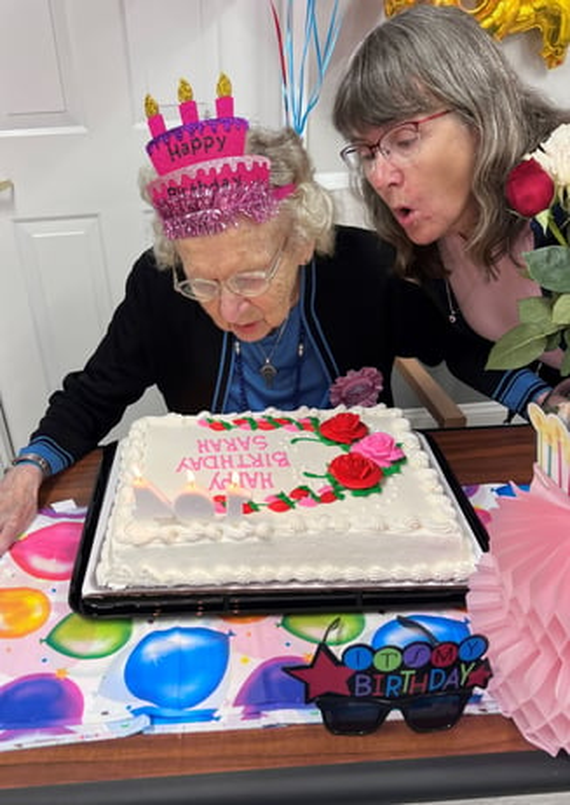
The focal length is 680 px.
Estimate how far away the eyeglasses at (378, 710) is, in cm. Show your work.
Opposite edges: (321, 715), (464, 711)
Actual size ≈ 15.5 cm
Size in the image = √((464 − 321)² + (715 − 711)²) = 143 px
Depth = focal length × actual size / size in the image = 680 × 15.5 / 143 = 73.7 cm
